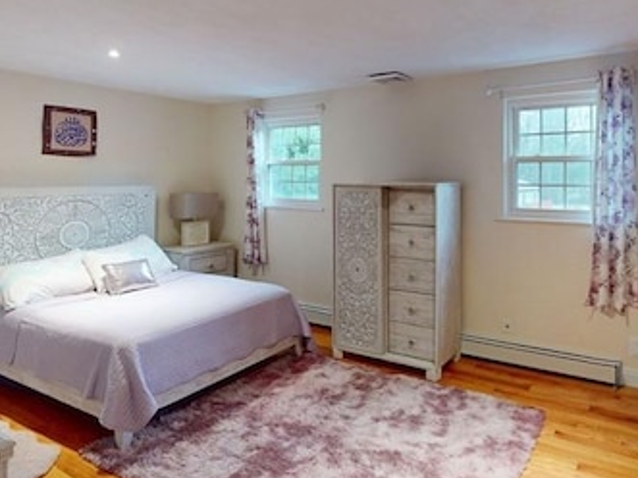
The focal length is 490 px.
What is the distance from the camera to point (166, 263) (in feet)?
15.1

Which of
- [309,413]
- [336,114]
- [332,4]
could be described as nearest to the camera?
[332,4]

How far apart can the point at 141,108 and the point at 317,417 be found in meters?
3.53

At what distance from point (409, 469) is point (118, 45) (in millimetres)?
3065

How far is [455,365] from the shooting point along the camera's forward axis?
148 inches

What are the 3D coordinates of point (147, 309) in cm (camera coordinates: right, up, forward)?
(-107, -45, 345)

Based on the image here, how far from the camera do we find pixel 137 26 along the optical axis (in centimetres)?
296

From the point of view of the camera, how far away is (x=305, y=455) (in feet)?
8.60

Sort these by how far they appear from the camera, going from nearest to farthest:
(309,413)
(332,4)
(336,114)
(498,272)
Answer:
1. (332,4)
2. (309,413)
3. (498,272)
4. (336,114)

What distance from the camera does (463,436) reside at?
8.76ft

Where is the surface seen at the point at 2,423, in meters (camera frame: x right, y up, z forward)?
(-1.78, -1.06, 3.23)

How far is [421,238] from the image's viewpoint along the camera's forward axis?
3.60 m

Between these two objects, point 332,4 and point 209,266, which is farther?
point 209,266

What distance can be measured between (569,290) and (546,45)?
1.71 meters

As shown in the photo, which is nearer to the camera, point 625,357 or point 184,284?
point 625,357

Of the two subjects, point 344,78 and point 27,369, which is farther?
point 344,78

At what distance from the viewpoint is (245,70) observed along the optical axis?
3914mm

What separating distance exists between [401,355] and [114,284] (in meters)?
2.20

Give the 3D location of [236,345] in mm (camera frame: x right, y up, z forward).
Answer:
(-513, -710, 3434)

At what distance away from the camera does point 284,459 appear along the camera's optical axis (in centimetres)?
260

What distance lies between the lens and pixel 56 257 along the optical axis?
13.9ft

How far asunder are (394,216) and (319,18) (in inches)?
62.9

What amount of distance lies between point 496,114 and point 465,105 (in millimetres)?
276
